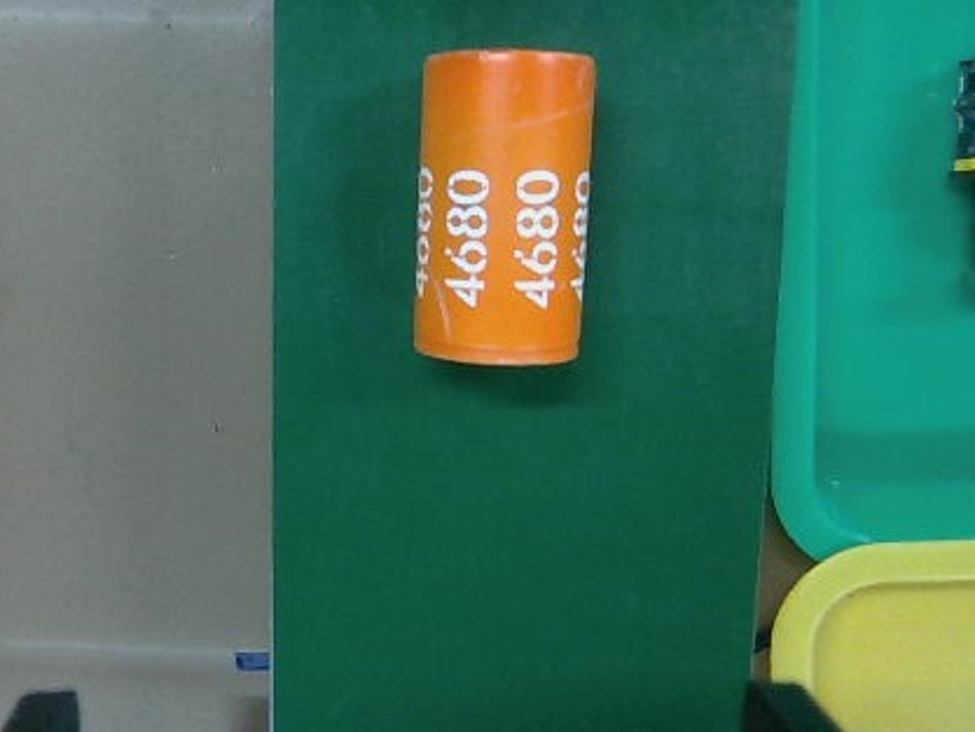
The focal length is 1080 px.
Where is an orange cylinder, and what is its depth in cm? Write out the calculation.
Position in the image: (503, 139)
Endpoints: (496, 364), (510, 49)
Size in pixels = √((510 - 496)² + (364 - 49)²) = 315 px
Actual size ≈ 8.5 cm
Distance = focal length × actual size / size in pixels = 1080 × 8.5 / 315 = 29.1 cm
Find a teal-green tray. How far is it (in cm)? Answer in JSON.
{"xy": [920, 401], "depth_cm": 38.4}
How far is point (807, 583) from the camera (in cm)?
36.4
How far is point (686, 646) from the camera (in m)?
0.328
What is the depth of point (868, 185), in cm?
37.5
